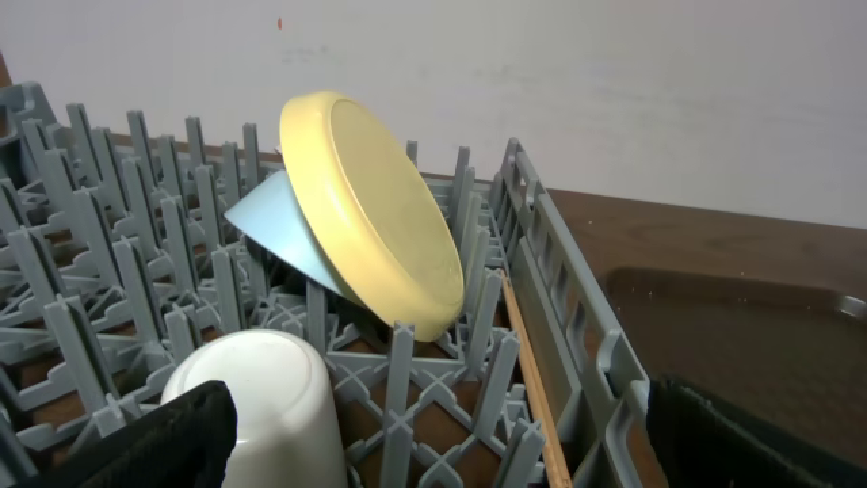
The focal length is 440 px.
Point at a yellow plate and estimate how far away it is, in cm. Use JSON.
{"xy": [366, 198], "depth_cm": 24.0}
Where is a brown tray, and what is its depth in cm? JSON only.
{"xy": [760, 339], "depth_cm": 39.2}
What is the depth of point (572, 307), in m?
0.27
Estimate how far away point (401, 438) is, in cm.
17.3
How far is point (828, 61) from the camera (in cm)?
53.2
